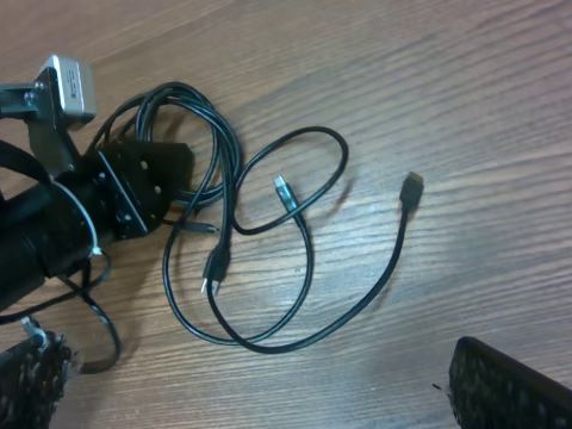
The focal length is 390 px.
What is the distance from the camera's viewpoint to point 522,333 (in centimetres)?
27.2

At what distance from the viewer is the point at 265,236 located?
32.2 cm

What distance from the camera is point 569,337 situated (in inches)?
10.50

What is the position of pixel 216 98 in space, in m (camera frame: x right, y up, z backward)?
(-0.065, 0.108, -0.355)

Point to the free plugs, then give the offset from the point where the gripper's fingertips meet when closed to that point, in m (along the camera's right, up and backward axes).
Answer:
[412, 182], offset (0.103, 0.059, -0.210)

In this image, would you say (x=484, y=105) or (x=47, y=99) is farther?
(x=484, y=105)

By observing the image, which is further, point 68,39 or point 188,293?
point 68,39

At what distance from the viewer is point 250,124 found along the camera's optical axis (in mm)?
343

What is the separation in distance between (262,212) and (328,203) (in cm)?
5.5

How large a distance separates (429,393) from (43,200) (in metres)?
0.286

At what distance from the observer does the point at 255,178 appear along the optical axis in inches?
13.10

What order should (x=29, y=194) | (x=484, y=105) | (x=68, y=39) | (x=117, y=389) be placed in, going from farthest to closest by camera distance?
(x=68, y=39)
(x=117, y=389)
(x=484, y=105)
(x=29, y=194)

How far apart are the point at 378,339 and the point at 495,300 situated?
8.6 centimetres

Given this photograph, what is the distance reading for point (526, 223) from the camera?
0.932 ft

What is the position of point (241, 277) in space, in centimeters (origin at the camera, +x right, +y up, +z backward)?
(-3.8, -5.2, -32.0)

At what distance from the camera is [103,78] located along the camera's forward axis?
0.388m

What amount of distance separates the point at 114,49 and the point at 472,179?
36.2cm

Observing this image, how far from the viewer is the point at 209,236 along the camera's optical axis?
33.3 cm
